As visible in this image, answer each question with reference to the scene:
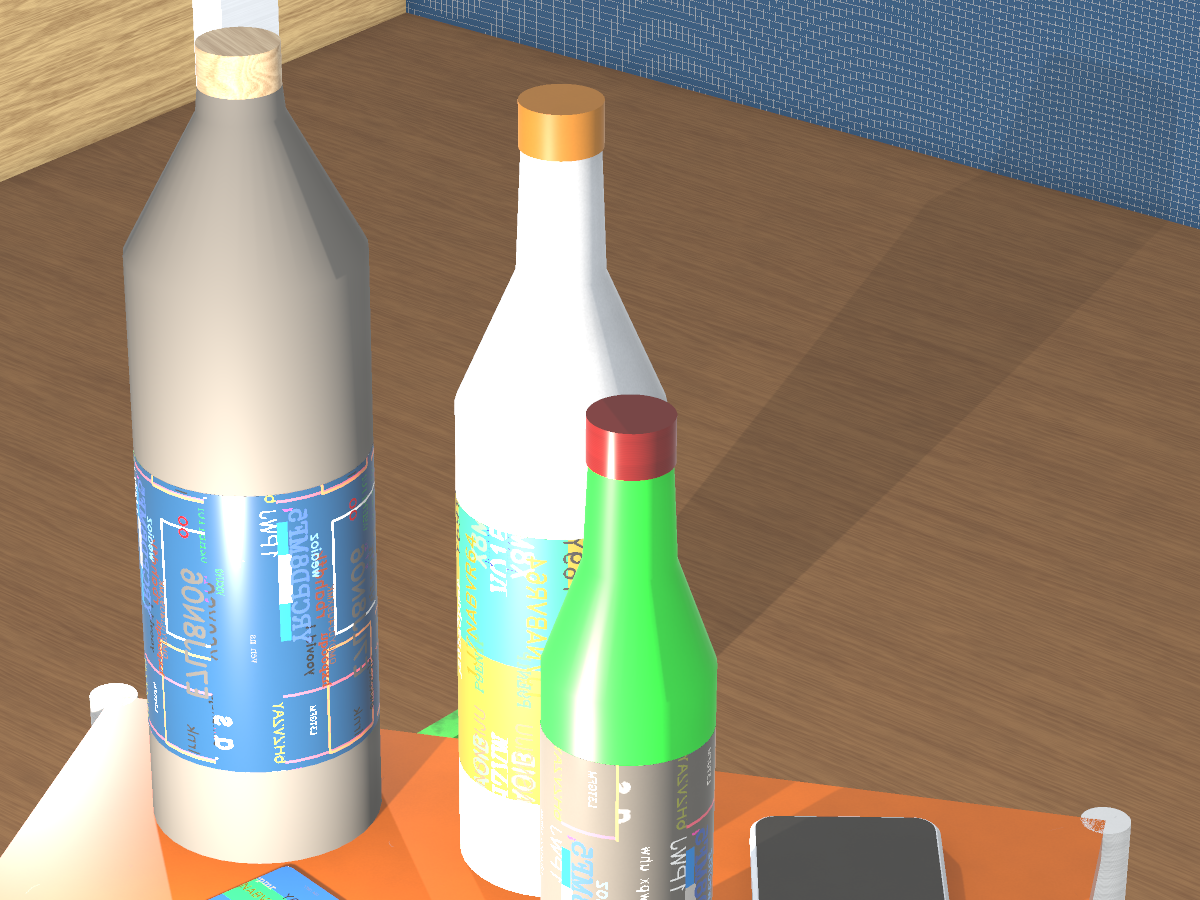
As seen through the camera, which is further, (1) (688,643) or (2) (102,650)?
(2) (102,650)

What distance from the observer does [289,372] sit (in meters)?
1.312

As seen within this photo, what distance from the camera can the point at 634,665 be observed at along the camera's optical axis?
1231 millimetres

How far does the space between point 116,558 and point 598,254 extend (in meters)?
2.932

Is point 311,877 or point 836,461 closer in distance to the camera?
point 311,877

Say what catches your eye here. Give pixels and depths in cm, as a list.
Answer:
- bottle (628, 684): 123.2 cm

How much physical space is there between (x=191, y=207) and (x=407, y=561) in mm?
2877

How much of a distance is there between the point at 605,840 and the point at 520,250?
0.207 m

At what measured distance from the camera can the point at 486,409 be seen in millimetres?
1306

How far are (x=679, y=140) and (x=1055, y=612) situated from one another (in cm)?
143.8

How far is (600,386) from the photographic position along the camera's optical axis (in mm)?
1299

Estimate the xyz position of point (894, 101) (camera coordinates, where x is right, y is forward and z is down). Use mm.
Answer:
(417, 5270, -493)

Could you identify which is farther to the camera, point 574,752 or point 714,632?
point 714,632

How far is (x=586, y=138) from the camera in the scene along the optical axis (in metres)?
1.273

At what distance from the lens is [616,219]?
16.574ft

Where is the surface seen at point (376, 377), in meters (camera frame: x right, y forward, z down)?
(-0.276, 4.599, -0.090)

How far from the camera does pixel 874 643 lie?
4.008 meters

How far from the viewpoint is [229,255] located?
129.6cm
